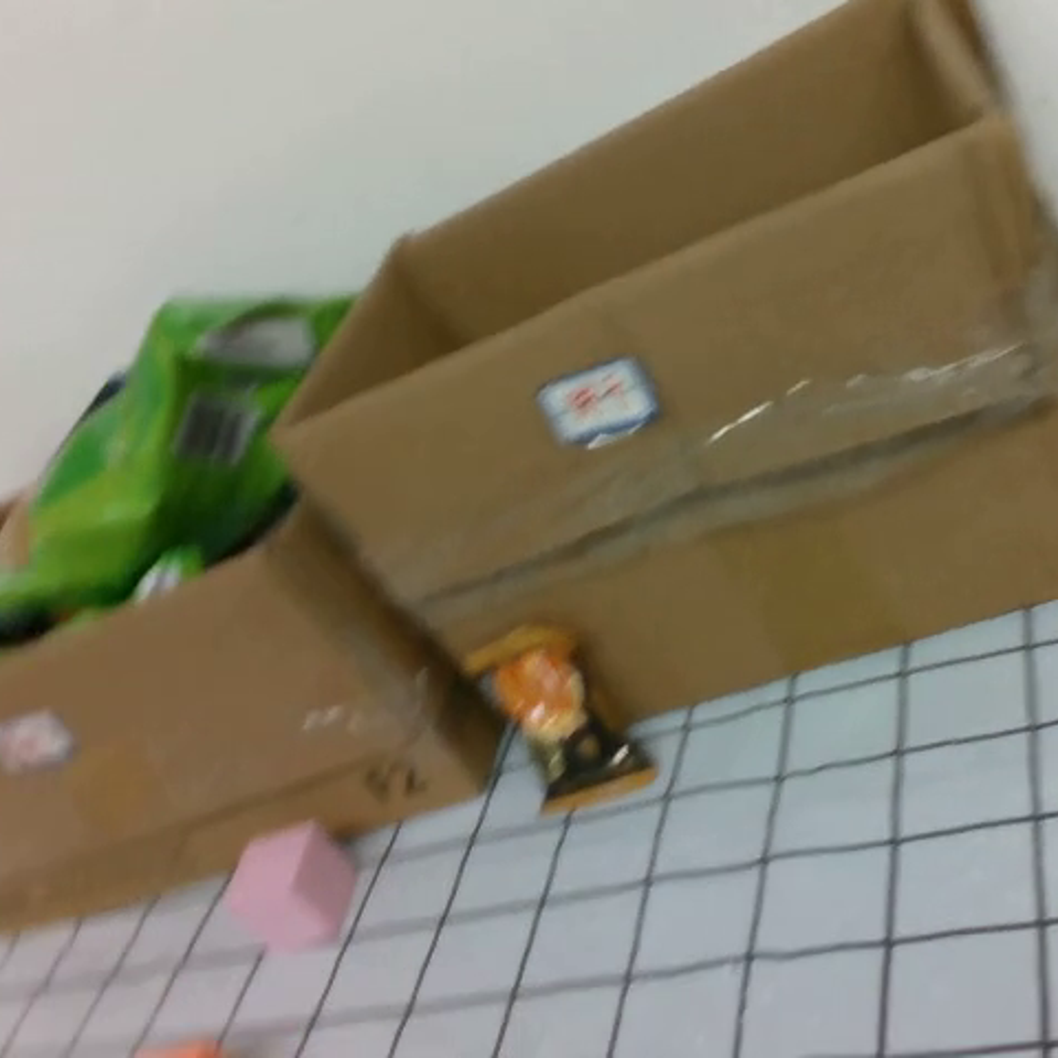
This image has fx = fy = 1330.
<question>If the column index for the pink cube @ (292, 882) were accidentally copied from the small orange snack @ (532, 673), would it be too small or too large, with columns numbered left to right?</question>
<answer>too large</answer>
<question>If a detector's box slid from the small orange snack @ (532, 673) onto the pink cube @ (292, 882) by mistake, did it slide right or left?</question>
<answer>left</answer>
<question>Taking the top-left corner as the origin, which would have the maximum y pixel coordinate, the small orange snack @ (532, 673) or the pink cube @ (292, 882)?</question>
<answer>the pink cube</answer>
